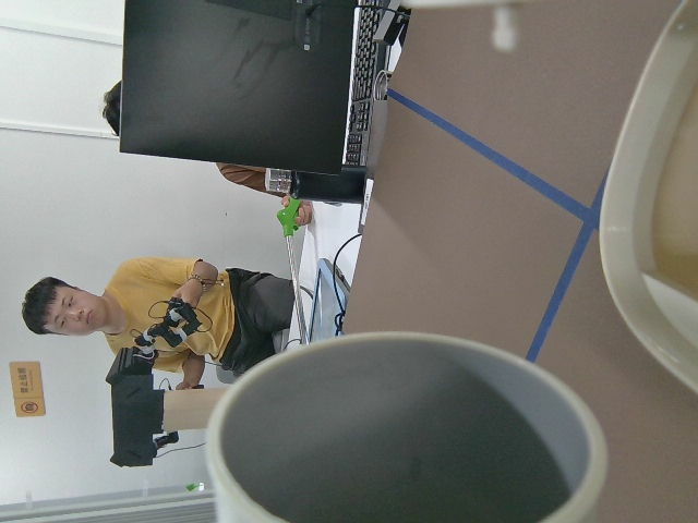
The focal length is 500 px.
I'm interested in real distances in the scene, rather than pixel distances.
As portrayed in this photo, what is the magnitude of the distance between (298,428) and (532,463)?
64mm

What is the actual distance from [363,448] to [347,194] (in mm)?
772

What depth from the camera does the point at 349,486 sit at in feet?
0.497

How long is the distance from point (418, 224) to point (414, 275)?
0.061m

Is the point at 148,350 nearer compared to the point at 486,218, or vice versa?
the point at 486,218

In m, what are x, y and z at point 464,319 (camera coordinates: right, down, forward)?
(0.114, 0.060, 0.504)

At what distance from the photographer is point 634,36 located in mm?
325

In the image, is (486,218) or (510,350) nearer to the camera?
(510,350)

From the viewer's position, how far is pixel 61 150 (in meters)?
2.364

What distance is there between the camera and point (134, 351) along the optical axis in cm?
157.6

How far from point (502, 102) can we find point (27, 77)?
2.409 metres

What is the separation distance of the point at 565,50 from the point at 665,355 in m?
0.308

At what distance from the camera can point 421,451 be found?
0.155m

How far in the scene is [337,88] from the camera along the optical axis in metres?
0.756

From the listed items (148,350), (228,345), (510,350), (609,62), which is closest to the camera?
(609,62)

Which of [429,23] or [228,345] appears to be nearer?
[429,23]

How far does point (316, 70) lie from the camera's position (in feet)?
2.433

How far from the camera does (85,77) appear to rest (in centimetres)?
225.3

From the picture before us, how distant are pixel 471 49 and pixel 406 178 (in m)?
0.179

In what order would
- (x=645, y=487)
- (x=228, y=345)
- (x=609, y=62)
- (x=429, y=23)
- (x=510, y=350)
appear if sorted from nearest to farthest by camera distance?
(x=645, y=487)
(x=609, y=62)
(x=510, y=350)
(x=429, y=23)
(x=228, y=345)

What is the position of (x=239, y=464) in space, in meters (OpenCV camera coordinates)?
(-0.028, 0.051, 0.126)

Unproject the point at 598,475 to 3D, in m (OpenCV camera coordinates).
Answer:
(0.051, 0.045, 0.104)

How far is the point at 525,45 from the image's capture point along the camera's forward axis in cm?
42.7
